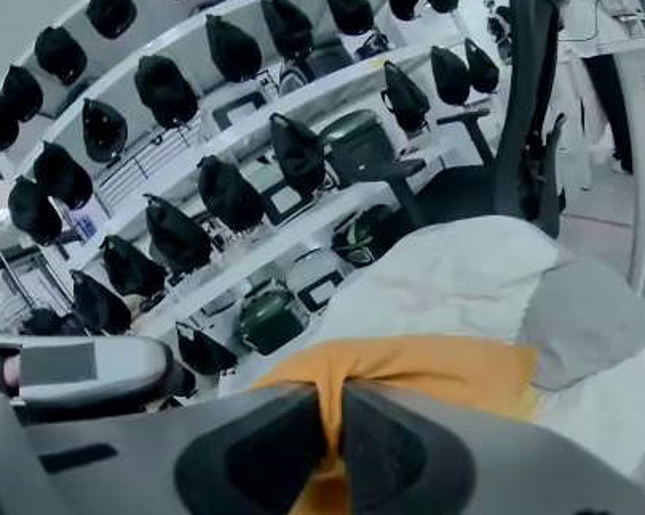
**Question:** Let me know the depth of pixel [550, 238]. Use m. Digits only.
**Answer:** 0.425

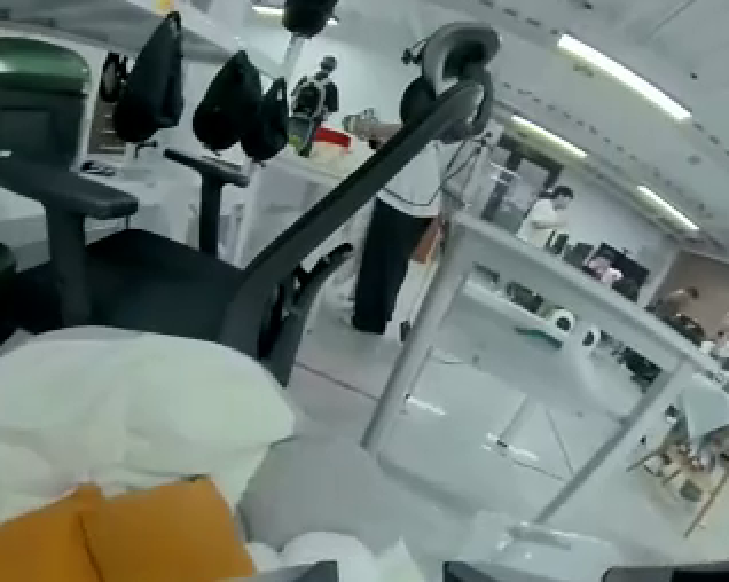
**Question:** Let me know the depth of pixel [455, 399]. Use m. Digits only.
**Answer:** 1.599

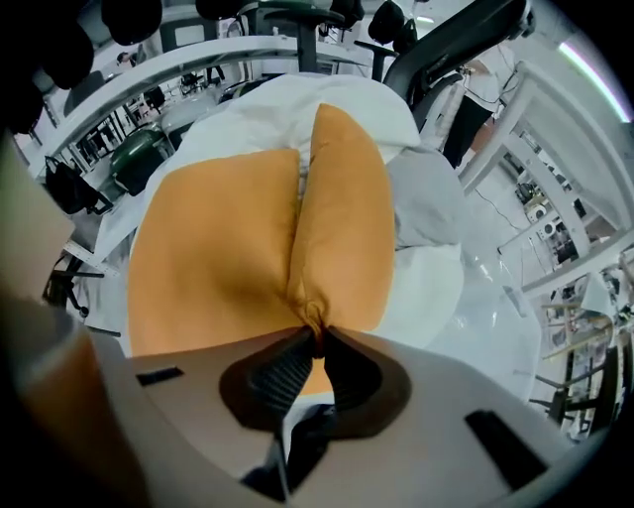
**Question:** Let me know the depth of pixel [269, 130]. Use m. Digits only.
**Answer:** 0.319

